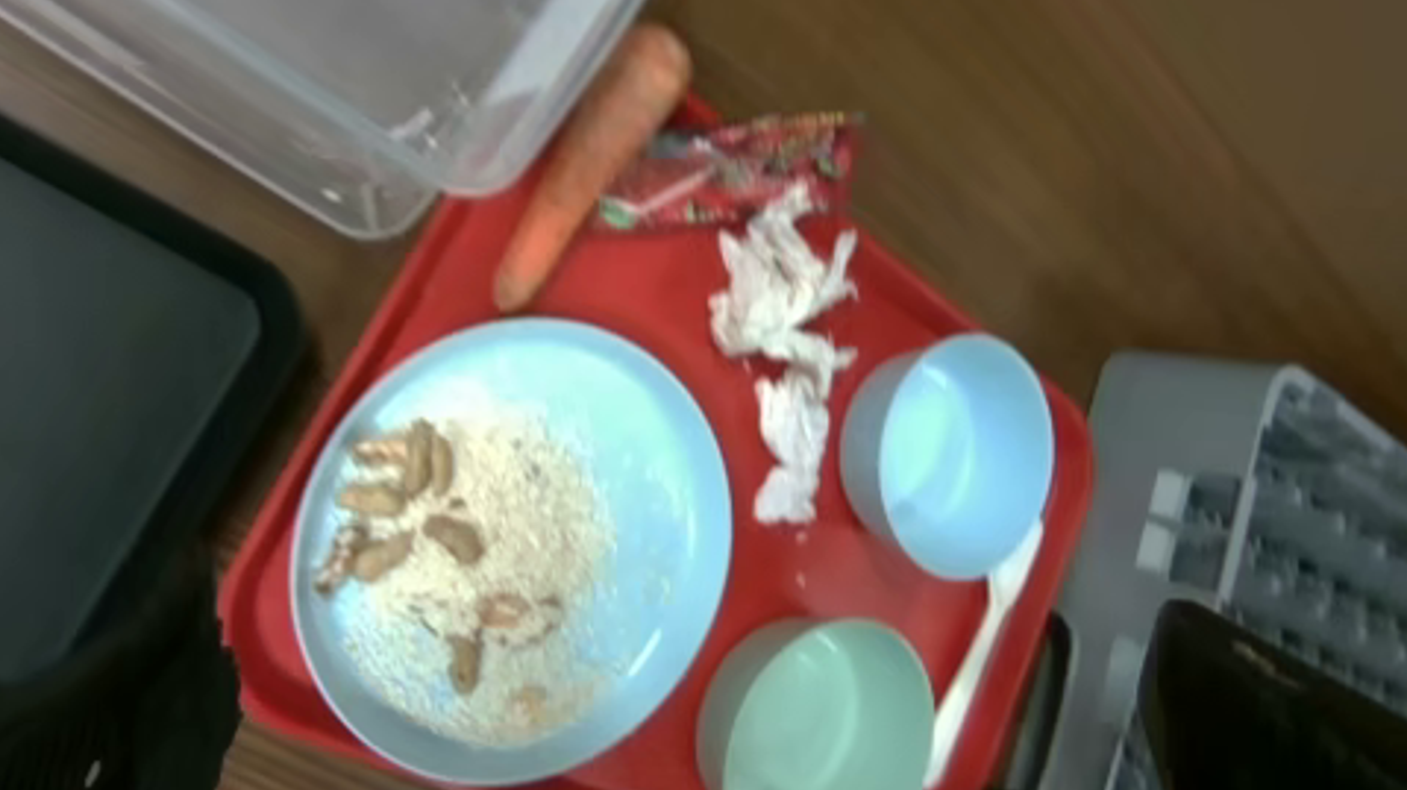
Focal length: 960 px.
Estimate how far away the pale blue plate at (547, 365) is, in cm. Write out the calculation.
Physical size ~ 18.5 cm
Edges: (511, 321), (511, 782)
Size in the image = 782 - 321 = 461 px
Distance from the camera = focal length * physical size / size in the image = 960 * 18.5 / 461 = 38.5 cm
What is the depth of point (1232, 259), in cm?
66.3
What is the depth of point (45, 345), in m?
0.31
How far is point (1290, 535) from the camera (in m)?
0.63
